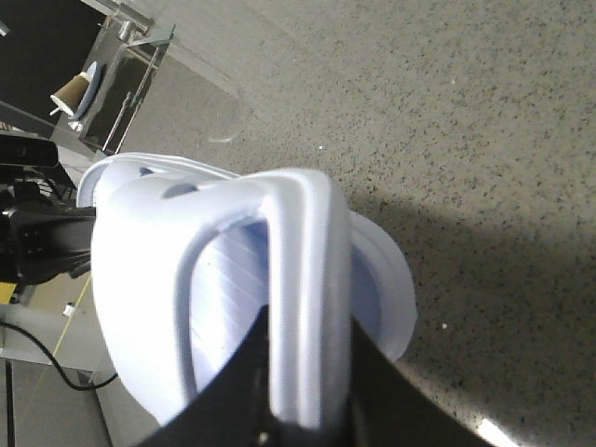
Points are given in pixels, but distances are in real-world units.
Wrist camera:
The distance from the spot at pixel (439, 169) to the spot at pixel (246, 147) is 29.8 cm.
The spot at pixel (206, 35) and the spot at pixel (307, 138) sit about 49.4 cm from each other.
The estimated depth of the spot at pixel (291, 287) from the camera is 7.9 cm.
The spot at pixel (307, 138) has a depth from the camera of 48.1 cm.
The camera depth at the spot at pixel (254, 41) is 68.1 cm.
